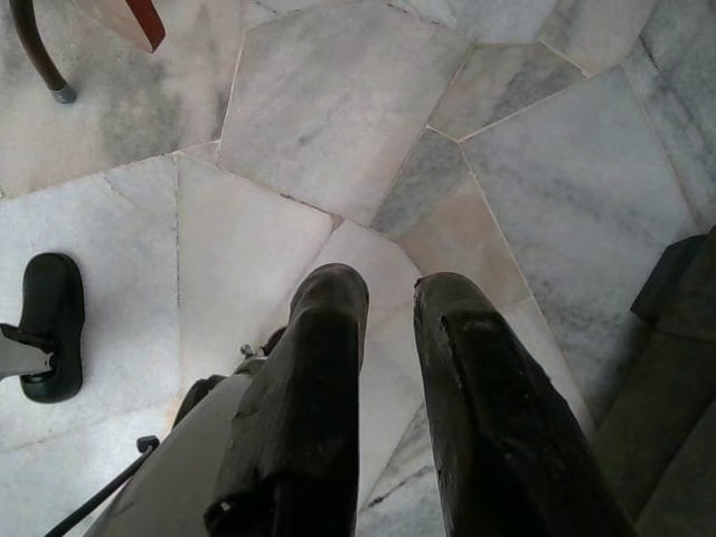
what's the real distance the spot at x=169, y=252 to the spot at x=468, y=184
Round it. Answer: 43 centimetres.
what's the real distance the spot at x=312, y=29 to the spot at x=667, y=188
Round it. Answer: 58 centimetres.
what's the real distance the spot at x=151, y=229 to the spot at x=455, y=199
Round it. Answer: 43 centimetres.
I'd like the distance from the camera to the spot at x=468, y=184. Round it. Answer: 64 centimetres.
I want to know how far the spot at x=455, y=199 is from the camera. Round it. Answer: 64 centimetres.
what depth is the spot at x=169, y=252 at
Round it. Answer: 62 centimetres.
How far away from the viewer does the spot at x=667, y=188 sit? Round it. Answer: 67 centimetres.
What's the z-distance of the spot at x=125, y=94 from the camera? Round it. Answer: 60 centimetres.
